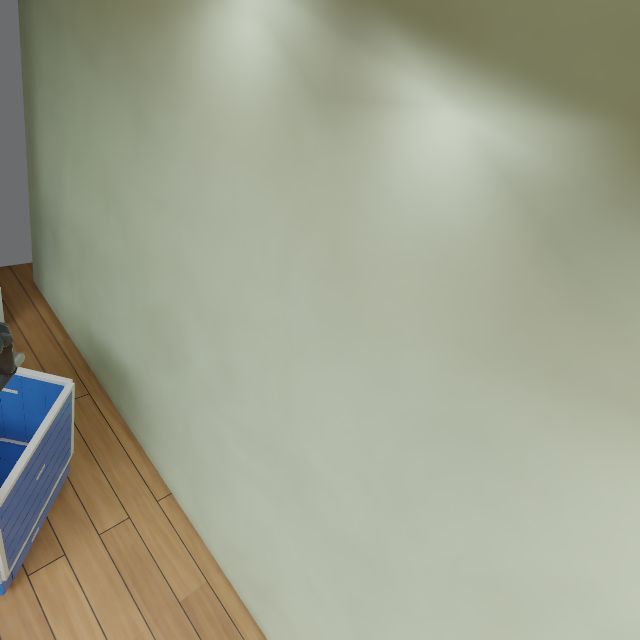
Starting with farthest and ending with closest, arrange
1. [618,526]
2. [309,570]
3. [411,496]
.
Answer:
1. [309,570]
2. [411,496]
3. [618,526]

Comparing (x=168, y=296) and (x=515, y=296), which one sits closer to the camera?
(x=515, y=296)

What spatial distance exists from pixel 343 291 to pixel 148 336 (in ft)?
3.877

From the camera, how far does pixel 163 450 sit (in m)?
2.144

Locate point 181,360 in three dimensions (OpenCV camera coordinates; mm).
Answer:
(-564, 165, 1781)

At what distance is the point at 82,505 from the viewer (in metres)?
2.023

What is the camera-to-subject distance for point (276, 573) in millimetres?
1685

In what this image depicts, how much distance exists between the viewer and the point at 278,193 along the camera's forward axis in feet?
3.830

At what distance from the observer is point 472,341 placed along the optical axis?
2.935ft

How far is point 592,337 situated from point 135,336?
6.059 feet

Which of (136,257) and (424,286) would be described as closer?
(424,286)

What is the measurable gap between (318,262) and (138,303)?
44.27 inches

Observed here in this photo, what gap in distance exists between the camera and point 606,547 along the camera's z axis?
0.815 m

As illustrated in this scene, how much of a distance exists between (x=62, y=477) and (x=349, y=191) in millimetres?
1831

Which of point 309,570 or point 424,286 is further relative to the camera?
point 309,570

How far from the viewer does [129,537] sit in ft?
6.533

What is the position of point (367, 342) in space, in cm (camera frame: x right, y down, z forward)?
(11.8, 5.6, 108.6)

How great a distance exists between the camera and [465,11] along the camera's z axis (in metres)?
0.752

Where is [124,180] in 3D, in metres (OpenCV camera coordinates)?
(-0.774, -0.552, 1.731)

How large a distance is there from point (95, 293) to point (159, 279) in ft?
2.355

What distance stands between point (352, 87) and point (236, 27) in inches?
16.62

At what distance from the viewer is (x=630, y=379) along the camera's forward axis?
28.38 inches

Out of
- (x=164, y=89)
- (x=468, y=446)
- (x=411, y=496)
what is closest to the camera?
(x=468, y=446)
